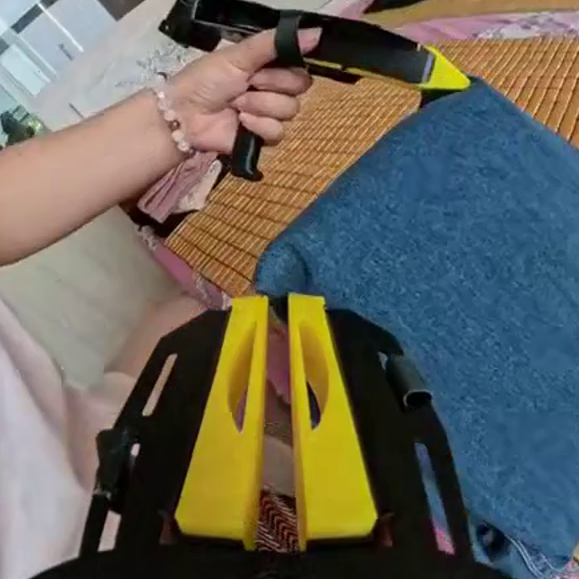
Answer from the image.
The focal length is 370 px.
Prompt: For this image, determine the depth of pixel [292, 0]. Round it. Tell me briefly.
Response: The z-distance from the camera to pixel [292, 0] is 123 cm.

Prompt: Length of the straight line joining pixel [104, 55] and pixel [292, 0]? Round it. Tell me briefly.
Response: Pixel [104, 55] and pixel [292, 0] are 76 cm apart.

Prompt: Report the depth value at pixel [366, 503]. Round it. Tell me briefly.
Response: Pixel [366, 503] has a depth from the camera of 6 cm.

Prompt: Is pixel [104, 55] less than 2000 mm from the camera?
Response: yes

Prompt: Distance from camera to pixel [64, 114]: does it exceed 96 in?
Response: no

